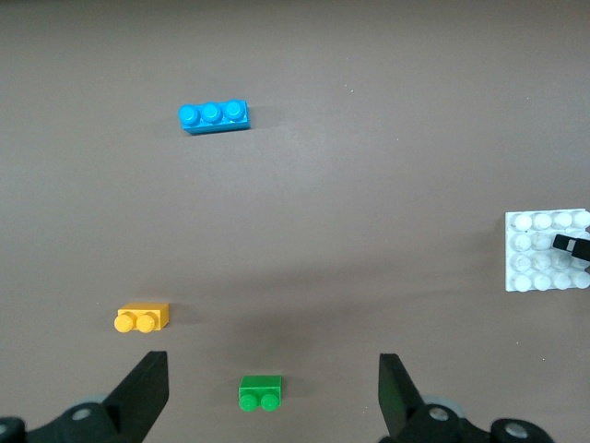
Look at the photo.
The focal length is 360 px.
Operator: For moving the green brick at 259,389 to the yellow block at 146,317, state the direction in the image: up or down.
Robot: Up.
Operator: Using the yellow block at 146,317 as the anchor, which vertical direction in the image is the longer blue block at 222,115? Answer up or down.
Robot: Up.
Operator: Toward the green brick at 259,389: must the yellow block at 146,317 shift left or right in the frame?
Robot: Right.
